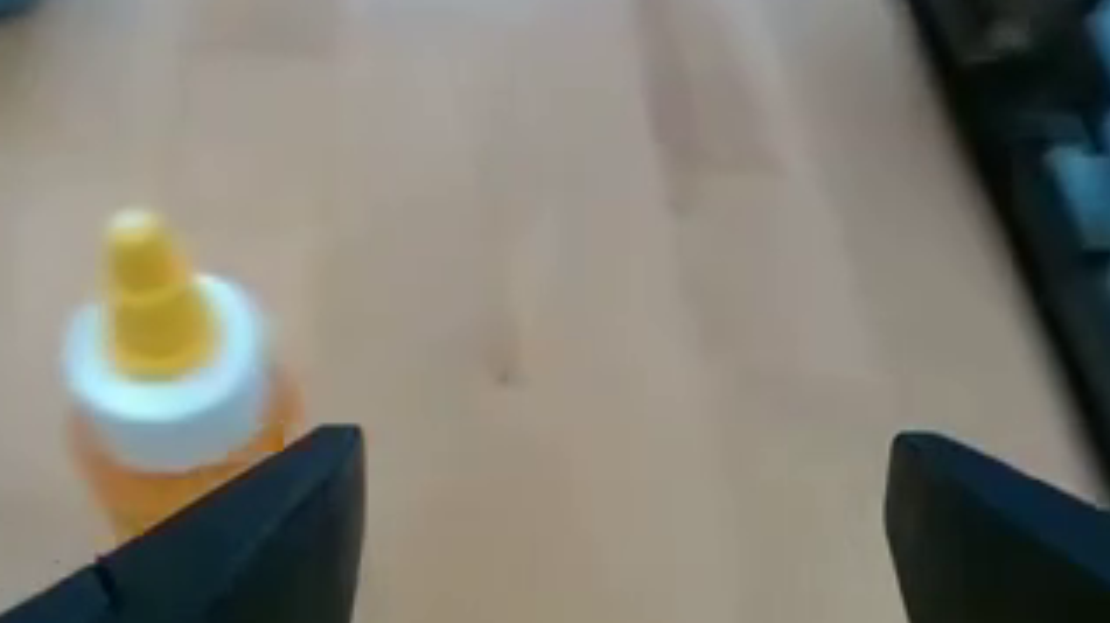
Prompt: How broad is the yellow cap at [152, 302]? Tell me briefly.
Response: My estimate is 0.012 meters.

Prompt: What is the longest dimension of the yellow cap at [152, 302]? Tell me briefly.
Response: Around 0.022 meters, longest side.

